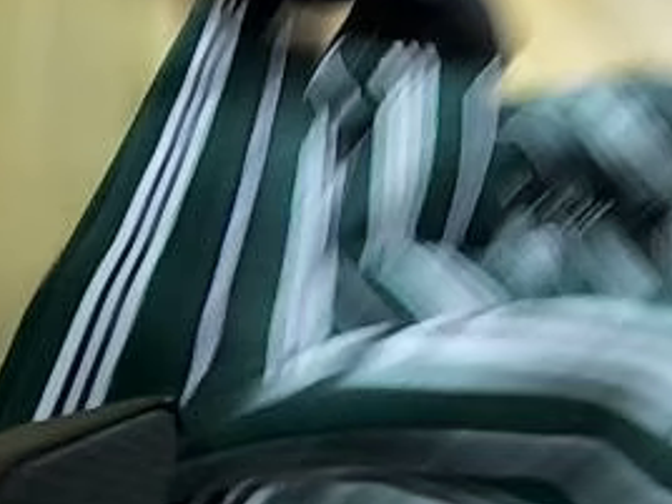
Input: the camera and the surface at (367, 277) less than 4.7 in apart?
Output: No
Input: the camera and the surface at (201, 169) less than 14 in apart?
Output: Yes
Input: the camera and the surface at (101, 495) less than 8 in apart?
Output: Yes
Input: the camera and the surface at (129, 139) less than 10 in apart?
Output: Yes
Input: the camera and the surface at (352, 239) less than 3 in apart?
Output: No
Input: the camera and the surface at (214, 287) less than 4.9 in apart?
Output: No
